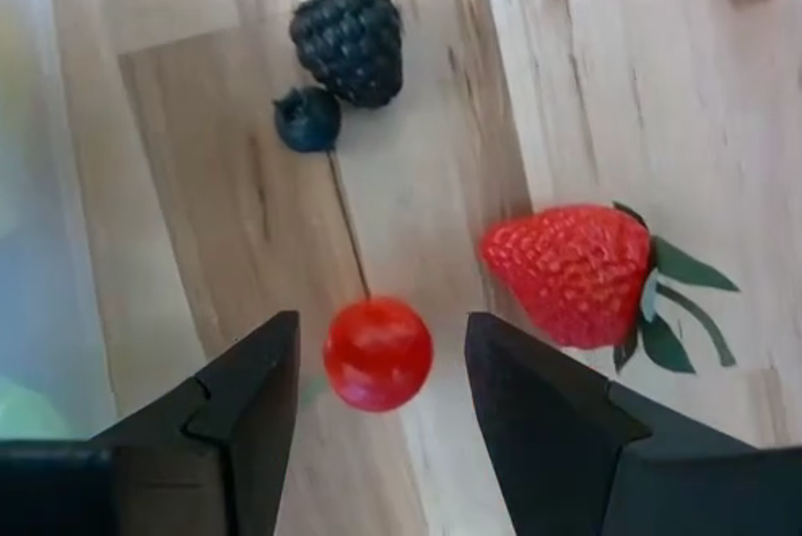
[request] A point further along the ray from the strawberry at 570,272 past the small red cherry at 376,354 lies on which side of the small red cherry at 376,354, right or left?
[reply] left
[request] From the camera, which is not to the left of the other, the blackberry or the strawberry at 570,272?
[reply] the strawberry
